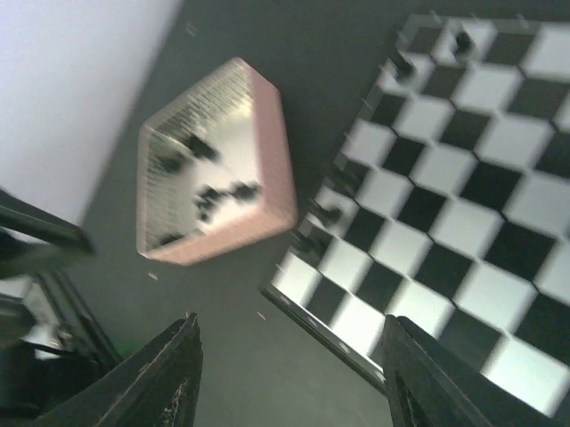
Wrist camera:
> how far away is pixel <362, 48> from the camera in this shot
Answer in cm. Use a full sentence.
Pixel <362, 48> has a depth from the camera of 33.2 cm.
> From the camera, how far is pixel <493, 350>? Answer in cm. Use a full sentence.
Along the camera's viewing axis, pixel <493, 350> is 20.2 cm out.
> How far from the camera would you say pixel <233, 137> is? Answer in cm. Use a full sentence.
The camera sees pixel <233, 137> at a depth of 40.4 cm.
> Could you estimate how far pixel <411, 38> is from the camera? Answer in cm. Use a full sentence.
The distance from the camera to pixel <411, 38> is 28.5 cm.
> I'd like the distance from the camera to pixel <415, 124>. Answer in cm. Use a full sentence.
The range from the camera to pixel <415, 124> is 26.4 cm.
